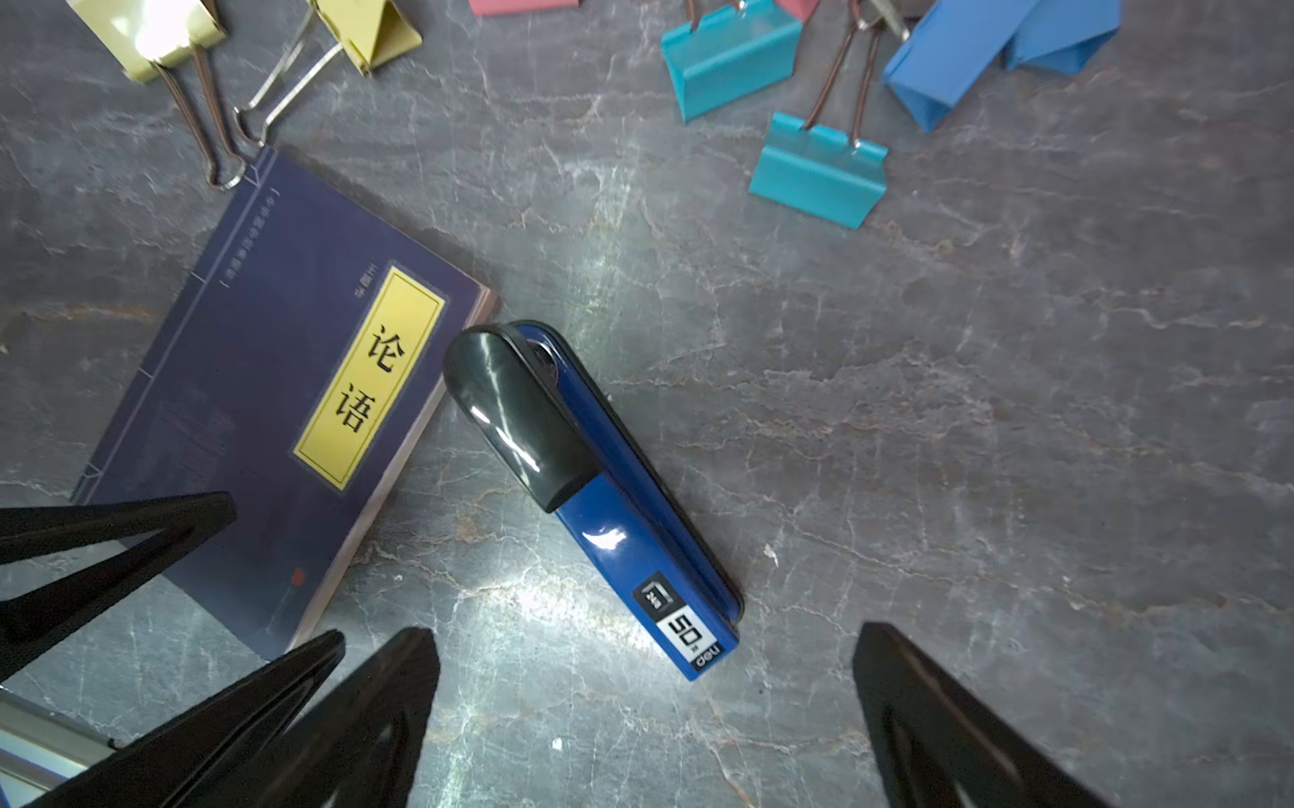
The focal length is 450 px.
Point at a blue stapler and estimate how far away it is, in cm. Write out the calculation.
Pixel: (595, 489)
Endpoints: (476, 326), (729, 654)
Apparent span = sqrt((729 - 476)^2 + (654 - 326)^2) = 414 px
Physical span: about 14.2 cm
Depth = focal length * physical span / apparent span = 450 * 14.2 / 414 = 15.4 cm
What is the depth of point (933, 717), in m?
0.072
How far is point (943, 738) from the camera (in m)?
0.069
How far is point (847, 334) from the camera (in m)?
0.200
